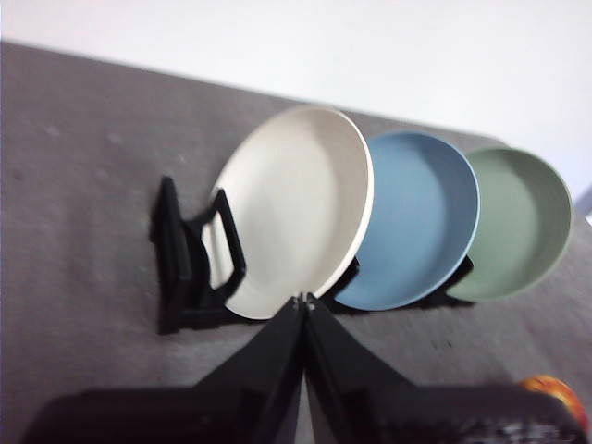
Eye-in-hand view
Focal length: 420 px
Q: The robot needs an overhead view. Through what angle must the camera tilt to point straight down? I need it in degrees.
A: 52
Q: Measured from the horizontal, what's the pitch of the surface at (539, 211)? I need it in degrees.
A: 78
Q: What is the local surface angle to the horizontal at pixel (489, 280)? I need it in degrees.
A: 57
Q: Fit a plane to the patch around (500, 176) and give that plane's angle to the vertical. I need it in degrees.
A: 17
